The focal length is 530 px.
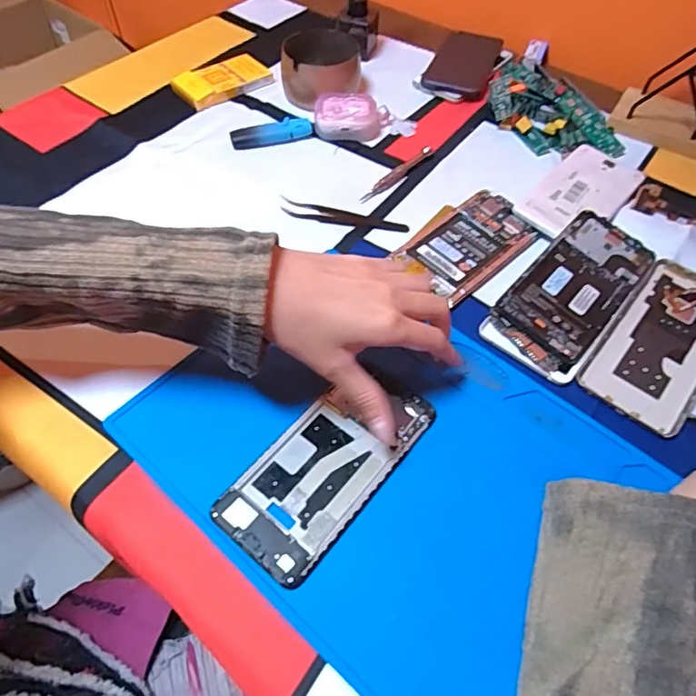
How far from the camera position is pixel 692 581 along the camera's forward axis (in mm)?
258

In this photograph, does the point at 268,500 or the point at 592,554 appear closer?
the point at 592,554

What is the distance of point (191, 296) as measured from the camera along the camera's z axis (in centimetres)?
28.5

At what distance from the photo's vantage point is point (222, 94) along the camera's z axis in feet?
1.952

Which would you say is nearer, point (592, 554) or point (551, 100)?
point (592, 554)

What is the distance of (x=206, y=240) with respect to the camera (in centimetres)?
28.9

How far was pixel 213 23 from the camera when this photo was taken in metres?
0.707

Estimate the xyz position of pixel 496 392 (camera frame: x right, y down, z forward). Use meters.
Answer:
(0.107, 0.032, 0.384)

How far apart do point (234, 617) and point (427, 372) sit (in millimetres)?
201

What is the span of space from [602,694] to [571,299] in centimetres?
27.3

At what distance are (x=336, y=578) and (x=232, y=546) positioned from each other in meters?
0.064

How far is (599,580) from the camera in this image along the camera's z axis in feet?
0.918

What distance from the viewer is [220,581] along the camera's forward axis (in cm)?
30.7

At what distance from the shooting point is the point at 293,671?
0.282m

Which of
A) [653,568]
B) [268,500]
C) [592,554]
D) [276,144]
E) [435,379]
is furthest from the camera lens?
[276,144]

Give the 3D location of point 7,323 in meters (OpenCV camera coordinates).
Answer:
(-0.202, -0.015, 0.316)

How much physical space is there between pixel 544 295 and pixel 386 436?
18.8cm

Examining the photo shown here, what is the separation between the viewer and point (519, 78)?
2.006 ft

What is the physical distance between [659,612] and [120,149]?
579mm

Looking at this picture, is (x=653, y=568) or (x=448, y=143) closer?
(x=653, y=568)

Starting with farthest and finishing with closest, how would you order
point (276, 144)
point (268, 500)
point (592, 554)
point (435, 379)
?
point (276, 144), point (435, 379), point (268, 500), point (592, 554)

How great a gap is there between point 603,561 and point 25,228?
360 millimetres

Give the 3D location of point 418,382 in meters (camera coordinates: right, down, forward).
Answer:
(0.051, 0.024, 0.383)
